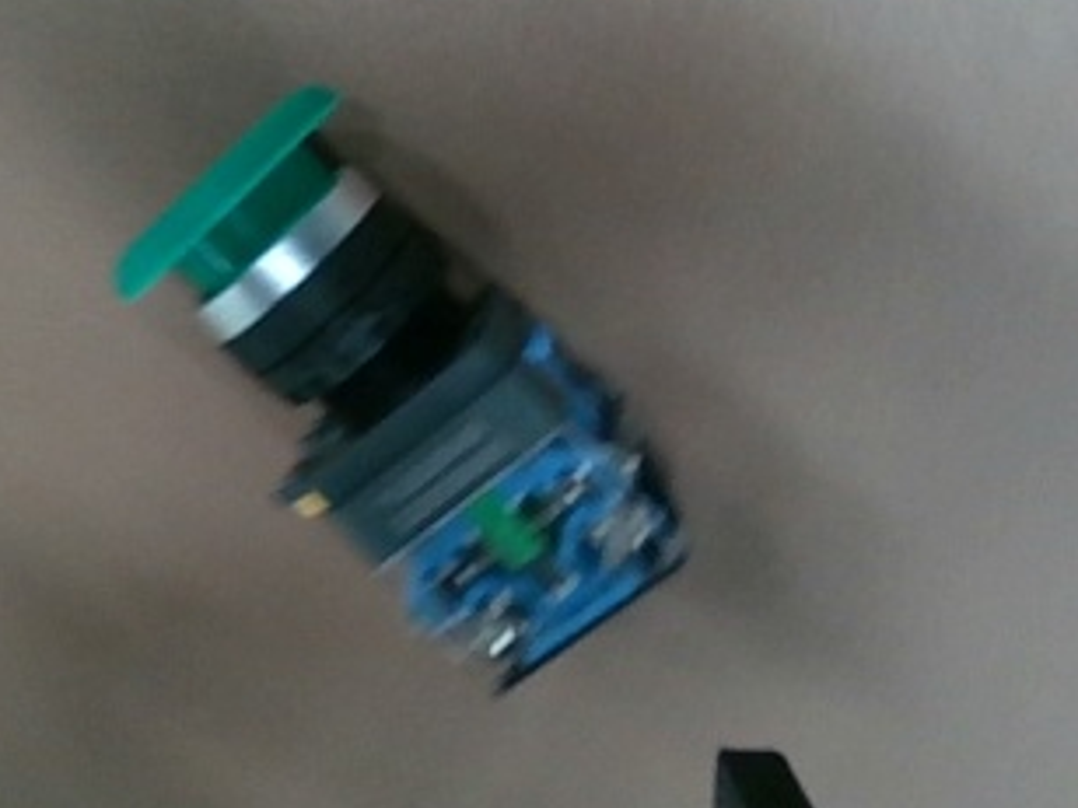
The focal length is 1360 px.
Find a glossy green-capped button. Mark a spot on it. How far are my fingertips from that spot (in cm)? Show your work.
Where the fingertips would meet: pixel (329, 781), depth ≈ 16.4 cm
Glossy green-capped button: pixel (274, 176), depth ≈ 16.8 cm
Ahead = object depth − fingertip depth = 16.8 − 16.4 = 0.4 cm
Right of the fingertips ≈ -0.7 cm
Down from the fingertips ≈ -7.4 cm
Distance = √(ahead² + right² + down²) = √(0.4² + (-0.7)² + (-7.4)²) = 7.4 cm
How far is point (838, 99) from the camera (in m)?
0.18
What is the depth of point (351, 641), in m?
0.21
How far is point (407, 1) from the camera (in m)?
0.18
